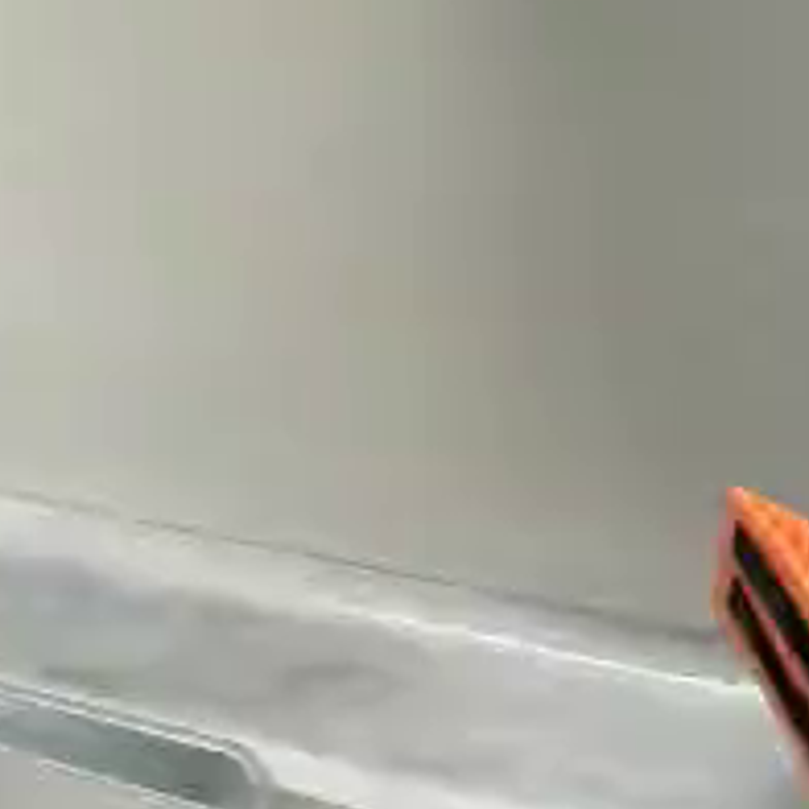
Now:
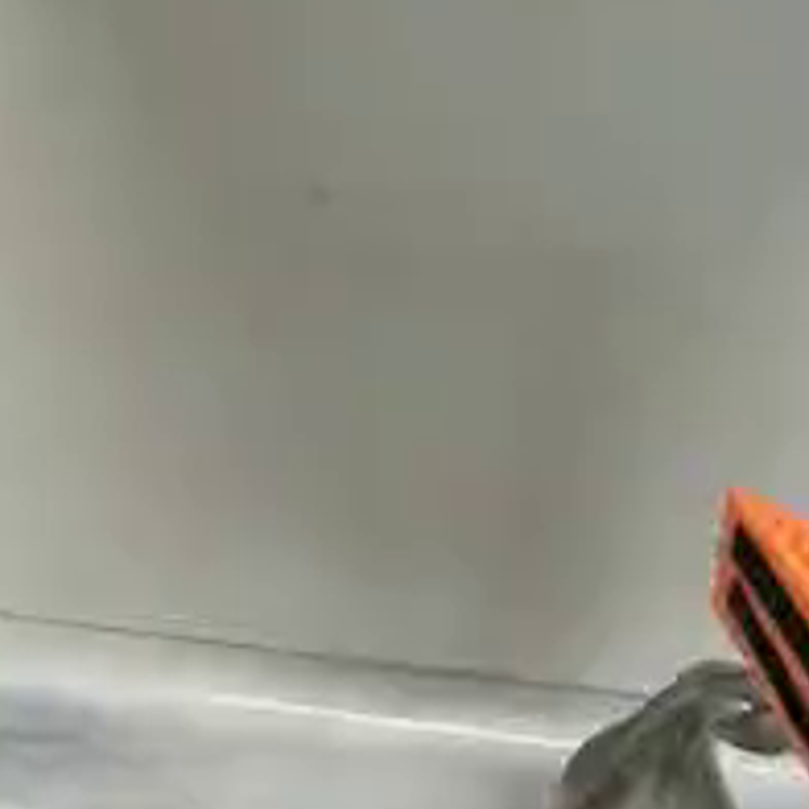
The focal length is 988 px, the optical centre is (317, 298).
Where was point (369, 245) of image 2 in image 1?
[759, 205]
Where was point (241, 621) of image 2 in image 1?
[560, 579]
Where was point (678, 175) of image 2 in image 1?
out of view
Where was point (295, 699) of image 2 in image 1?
[613, 657]
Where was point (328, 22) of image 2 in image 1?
out of view
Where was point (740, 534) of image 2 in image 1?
on the gripper
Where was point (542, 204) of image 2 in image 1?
out of view
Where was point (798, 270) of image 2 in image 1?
out of view
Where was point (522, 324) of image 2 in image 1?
out of view
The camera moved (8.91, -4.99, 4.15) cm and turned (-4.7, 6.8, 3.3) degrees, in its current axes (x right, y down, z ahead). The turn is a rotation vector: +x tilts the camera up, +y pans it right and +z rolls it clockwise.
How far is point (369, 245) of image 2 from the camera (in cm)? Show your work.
In image 1: (759, 205)
Lens distortion: small
Without the rotation = (759, 205) rotated by (4.7, -6.8, -3.3) degrees = (621, 107)
Parallax in x = 621 − 369 = 252 px
Pixels from centre = 621 − 317 = 304 px
Depth = (focal length × move right − pixels from centre × move ahead) ÷ parallax = (988 × 8.91 − 304 × 4.15) ÷ 252 = (8803.08 − 1261.6) ÷ 252 = 7541.48 ÷ 252 = 29.9 cm
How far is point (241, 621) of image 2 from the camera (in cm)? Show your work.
In image 1: (560, 579)
Lens distortion: small
Without the rotation = (560, 579) rotated by (4.7, -6.8, -3.3) degrees = (448, 478)
Parallax in x = 448 − 241 = 207 px
Pixels from centre = 448 − 317 = 131 px
Depth = (focal length × move right − pixels from centre × move ahead) ÷ parallax = (988 × 8.91 − 131 × 4.15) ÷ 207 = (8803.08 − 543.65) ÷ 207 = 8259.43 ÷ 207 = 39.9 cm
